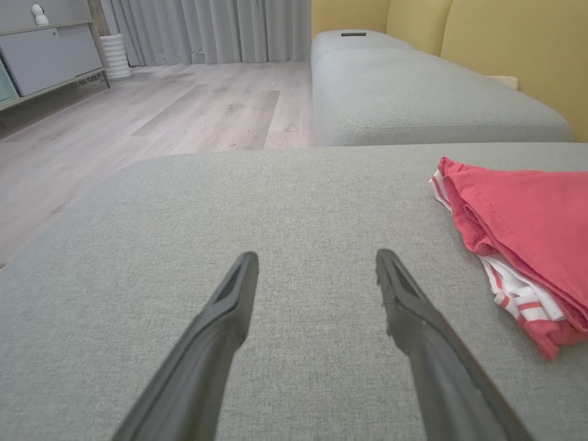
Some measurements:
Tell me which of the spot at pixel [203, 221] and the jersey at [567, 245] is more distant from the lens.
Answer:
The spot at pixel [203, 221] is further away.
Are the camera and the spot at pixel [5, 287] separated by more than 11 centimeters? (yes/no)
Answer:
Yes
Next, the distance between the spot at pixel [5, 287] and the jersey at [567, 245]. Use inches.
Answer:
17.7 inches
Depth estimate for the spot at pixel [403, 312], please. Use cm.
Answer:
7.6 centimeters from the camera.
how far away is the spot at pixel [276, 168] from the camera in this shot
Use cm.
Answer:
I'd estimate 38.9 centimeters.
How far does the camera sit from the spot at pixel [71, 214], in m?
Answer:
Approximately 0.355 meters.
